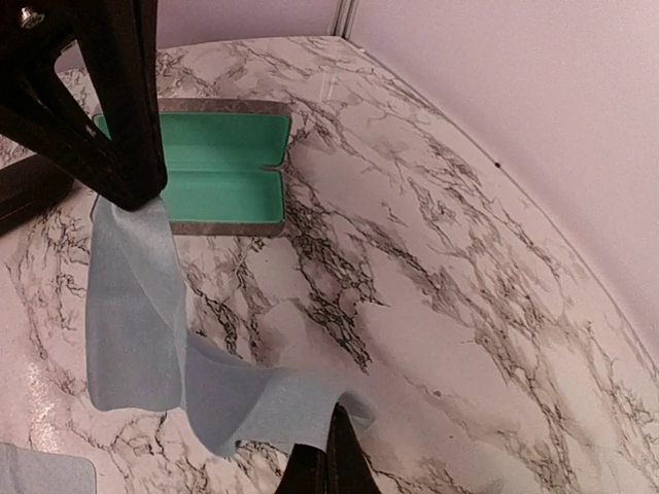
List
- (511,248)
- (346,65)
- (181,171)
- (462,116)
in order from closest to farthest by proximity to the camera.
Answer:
1. (181,171)
2. (511,248)
3. (462,116)
4. (346,65)

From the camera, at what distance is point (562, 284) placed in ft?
1.06

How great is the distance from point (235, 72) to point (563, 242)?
0.49 meters

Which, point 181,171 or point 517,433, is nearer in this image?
point 517,433

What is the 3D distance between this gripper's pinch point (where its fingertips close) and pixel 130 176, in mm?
89

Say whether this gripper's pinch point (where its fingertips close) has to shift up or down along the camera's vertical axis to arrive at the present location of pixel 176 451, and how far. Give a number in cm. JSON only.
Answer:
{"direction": "down", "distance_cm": 7.0}

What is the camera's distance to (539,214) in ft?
1.28

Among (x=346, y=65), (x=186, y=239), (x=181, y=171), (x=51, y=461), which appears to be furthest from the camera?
(x=346, y=65)

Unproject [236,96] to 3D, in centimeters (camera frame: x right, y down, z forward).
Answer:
(-10.7, -18.6, 41.2)

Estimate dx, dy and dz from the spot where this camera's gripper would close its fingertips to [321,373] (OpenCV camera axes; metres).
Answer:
(-0.001, 0.033, 0.132)

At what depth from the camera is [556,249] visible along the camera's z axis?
0.36 metres

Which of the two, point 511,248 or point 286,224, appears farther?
point 511,248

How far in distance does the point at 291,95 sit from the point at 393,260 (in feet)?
0.89

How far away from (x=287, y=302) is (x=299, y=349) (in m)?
0.04

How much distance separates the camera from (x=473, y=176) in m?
0.40

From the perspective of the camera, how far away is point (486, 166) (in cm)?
42.7

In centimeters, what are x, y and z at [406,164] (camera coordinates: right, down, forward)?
(9.6, -9.1, 38.8)

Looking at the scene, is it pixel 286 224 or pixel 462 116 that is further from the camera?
pixel 462 116

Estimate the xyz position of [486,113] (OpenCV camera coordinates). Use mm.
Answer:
(243, -193, 461)

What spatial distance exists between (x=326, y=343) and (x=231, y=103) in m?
0.19

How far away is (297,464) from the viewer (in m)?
0.07

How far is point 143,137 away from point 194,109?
0.18 meters

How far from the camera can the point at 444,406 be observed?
22.4cm

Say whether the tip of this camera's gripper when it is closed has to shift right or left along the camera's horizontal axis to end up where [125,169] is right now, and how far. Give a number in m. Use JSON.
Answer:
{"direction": "left", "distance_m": 0.055}

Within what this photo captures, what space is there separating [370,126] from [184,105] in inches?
9.76

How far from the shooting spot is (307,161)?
1.165 feet

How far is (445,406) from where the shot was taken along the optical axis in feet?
0.74
